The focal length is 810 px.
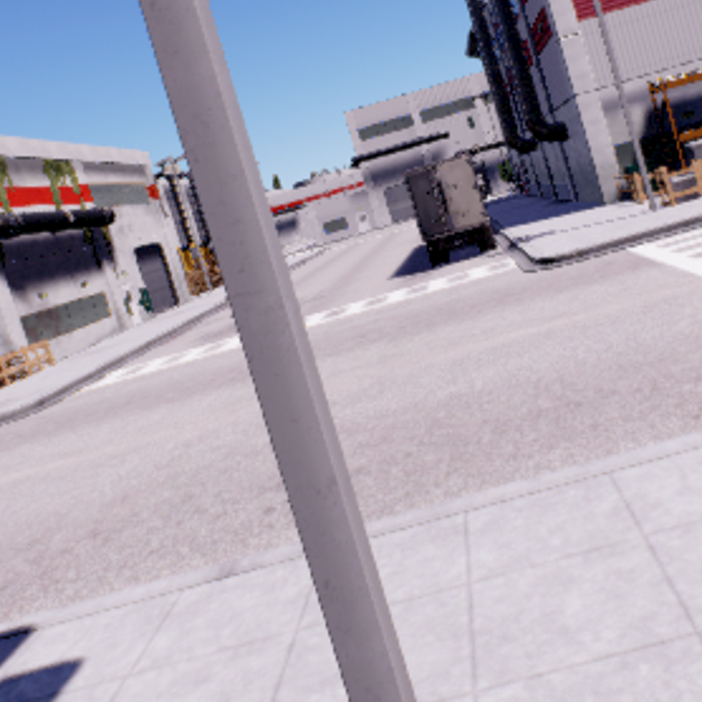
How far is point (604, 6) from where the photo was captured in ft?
104

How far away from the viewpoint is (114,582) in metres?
9.36

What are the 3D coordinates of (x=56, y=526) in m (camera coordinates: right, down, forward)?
(-4.03, 2.31, 12.27)

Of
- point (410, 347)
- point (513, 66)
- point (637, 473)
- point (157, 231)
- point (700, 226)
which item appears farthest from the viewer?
point (157, 231)

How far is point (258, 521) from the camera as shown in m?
9.73

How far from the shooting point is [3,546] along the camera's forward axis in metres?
12.1

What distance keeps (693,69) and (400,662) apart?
3485 centimetres

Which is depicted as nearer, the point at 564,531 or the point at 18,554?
the point at 564,531

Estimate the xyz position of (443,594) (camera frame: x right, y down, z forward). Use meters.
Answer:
(0.69, 1.68, 6.10)

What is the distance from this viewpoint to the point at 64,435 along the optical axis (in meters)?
19.7

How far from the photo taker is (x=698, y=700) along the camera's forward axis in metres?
4.20

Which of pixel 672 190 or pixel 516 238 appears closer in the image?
pixel 672 190

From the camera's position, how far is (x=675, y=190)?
1008 inches

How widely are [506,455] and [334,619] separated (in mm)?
6536

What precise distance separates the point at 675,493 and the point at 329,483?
4.47 m

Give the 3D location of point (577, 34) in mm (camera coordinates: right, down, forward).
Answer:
(9636, -13526, 31976)

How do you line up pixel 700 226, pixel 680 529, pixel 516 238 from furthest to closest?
pixel 516 238 > pixel 700 226 > pixel 680 529

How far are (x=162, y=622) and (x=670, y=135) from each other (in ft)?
101

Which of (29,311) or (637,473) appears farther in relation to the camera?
(29,311)

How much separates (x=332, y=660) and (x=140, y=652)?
6.12ft

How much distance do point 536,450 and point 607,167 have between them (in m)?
27.2

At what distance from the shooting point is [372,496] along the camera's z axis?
30.5 ft

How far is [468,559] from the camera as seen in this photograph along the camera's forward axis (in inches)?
255
